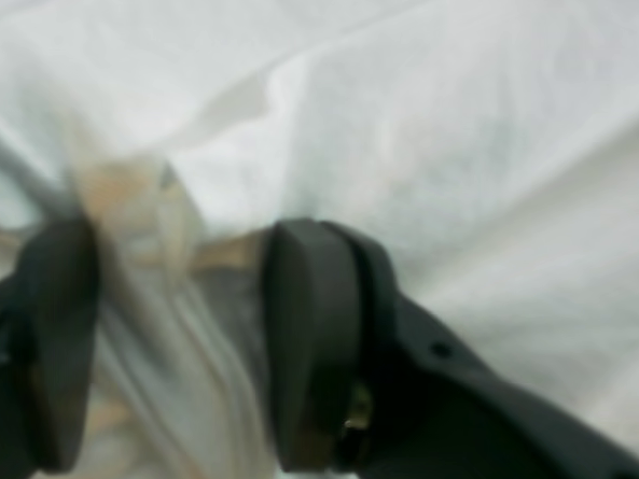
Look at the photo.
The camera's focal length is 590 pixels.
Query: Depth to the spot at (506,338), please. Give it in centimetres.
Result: Around 12.5 centimetres.
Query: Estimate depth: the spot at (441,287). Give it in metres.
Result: About 0.125 metres from the camera.
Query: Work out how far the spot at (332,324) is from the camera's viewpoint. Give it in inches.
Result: Roughly 3.4 inches from the viewpoint.
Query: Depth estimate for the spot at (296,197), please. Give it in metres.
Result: That's 0.114 metres.
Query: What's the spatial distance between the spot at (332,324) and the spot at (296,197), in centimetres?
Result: It comes to 3.5 centimetres.
